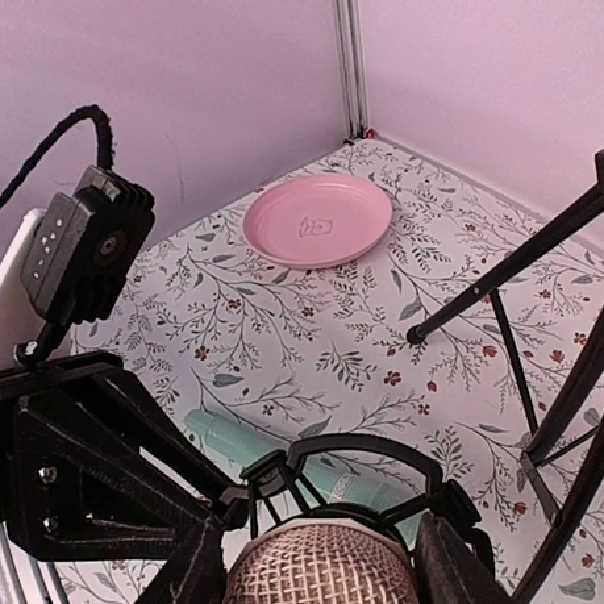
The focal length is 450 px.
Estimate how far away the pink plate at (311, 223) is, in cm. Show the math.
True size ≈ 19.6 cm
Edge pixels: (244, 221), (390, 221)
Size in the image = 390 - 244 = 146 px
Distance from the camera = focal length * true size / size in the image = 450 * 19.6 / 146 = 60.4 cm
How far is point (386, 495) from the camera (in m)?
0.311
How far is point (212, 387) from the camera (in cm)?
45.0
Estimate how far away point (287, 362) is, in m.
0.460
